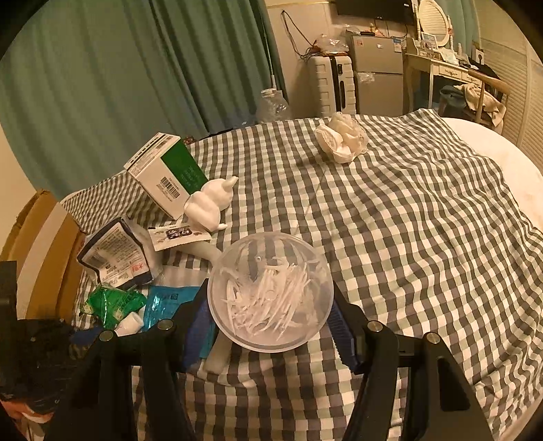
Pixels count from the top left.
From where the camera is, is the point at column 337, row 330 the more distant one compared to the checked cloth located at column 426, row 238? no
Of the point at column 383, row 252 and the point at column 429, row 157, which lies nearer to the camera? the point at column 383, row 252
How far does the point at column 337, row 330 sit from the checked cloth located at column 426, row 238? 0.155 m
